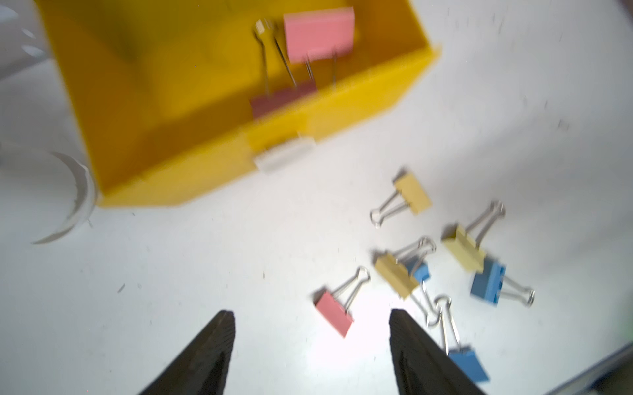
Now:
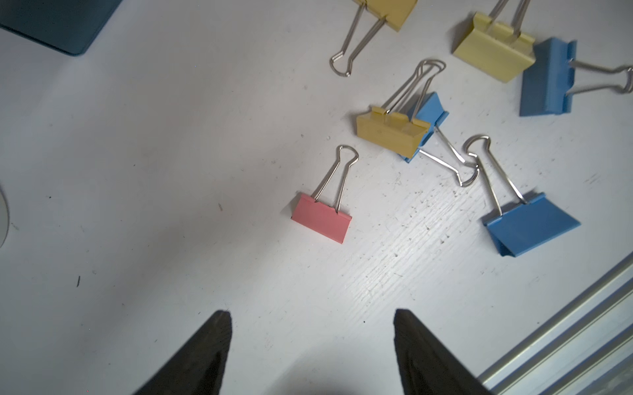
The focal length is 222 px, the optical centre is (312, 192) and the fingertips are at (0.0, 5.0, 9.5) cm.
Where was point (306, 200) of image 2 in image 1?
[327, 296]
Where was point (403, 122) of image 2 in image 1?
[405, 276]
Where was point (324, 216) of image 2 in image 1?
[335, 312]
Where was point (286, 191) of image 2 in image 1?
[314, 283]
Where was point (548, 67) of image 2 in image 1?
[490, 274]
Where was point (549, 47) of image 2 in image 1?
[492, 264]
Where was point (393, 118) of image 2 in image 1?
[399, 269]
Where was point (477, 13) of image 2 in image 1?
[460, 225]
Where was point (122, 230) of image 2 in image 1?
[180, 262]
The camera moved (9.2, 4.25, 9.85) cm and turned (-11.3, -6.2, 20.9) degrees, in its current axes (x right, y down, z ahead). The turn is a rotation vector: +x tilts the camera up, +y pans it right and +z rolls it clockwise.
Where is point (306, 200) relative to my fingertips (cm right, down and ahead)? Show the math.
Match in image 1: (327, 296)
Lens distortion: small
With the camera's turn undone = (327, 296) rotated by (11.3, 6.2, -20.9) degrees = (376, 233)
Parallax in x = 376 − 306 = 70 px
Pixels from centre = 376 − 312 = 64 px
Depth = (focal length × move right − pixels from centre × move ahead) ÷ parallax = (222 × 9.2 − 64 × 9.85) ÷ 70 = (2042.4 − 630.4) ÷ 70 = 1412 ÷ 70 = 20.2 cm
Right of the camera = (x − centre x) × depth ÷ focal length = (306 − 312) × 20.2 ÷ 222 = -0.5 cm
Down from the camera = (y − centre y) × depth ÷ focal length = (200 − 192) × 20.2 ÷ 222 = 0.7 cm
Offset = (right, down, depth) − fingertips = (-0.5, 0.7, 20.2) − (0.0, 5.0, 9.5) = (-0.5, -4.3, 10.7) cm
Between the fingers? no
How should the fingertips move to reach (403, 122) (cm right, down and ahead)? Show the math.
Match in image 1: (405, 276)
Lens distortion: small, but non-square pixels can throw off triangulation
Depth ≈ 17.4 cm
Right of the camera ≈ 7.1 cm
Down from the camera ≈ -5.2 cm
Offset = (right, down, depth) − fingertips = (7.1, -5.2, 17.4) − (0.0, 5.0, 9.5) = (7.1, -10.2, 7.9) cm
Between the fingers? no
